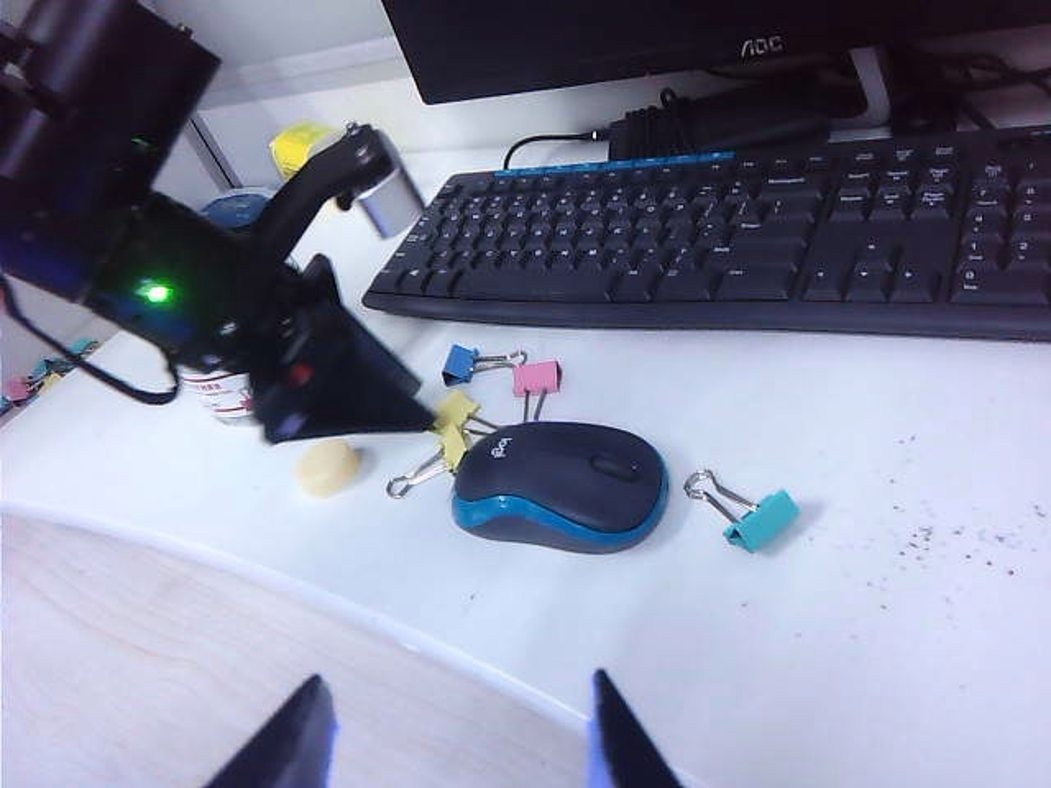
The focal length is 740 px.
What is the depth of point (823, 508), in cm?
29.3
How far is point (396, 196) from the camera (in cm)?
30.3
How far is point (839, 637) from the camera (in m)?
0.25
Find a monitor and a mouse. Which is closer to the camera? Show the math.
Monitor: pixel (657, 41), depth ≈ 45.3 cm
Mouse: pixel (562, 485), depth ≈ 30.5 cm
Comparison: 30.5 < 45.3
Closer: mouse
